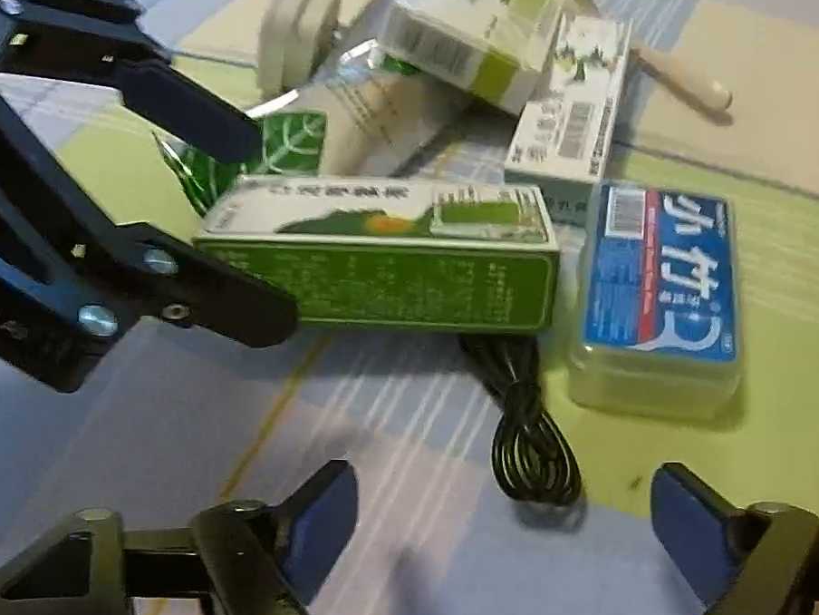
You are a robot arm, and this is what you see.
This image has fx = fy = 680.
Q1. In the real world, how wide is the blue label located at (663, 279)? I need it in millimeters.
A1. About 47 mm, judging by the image.

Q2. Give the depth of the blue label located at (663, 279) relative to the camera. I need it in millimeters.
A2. It's about 216 mm away.

